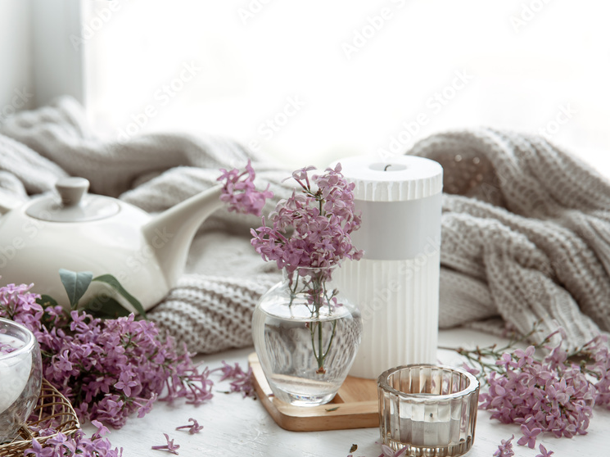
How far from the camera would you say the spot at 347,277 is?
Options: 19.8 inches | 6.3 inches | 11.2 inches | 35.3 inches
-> 35.3 inches
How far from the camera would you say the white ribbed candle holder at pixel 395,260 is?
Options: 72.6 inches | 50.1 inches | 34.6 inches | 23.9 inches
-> 34.6 inches
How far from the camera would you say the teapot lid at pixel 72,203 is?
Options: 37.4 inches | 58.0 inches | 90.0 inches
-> 37.4 inches
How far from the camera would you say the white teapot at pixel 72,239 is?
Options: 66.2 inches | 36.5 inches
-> 36.5 inches
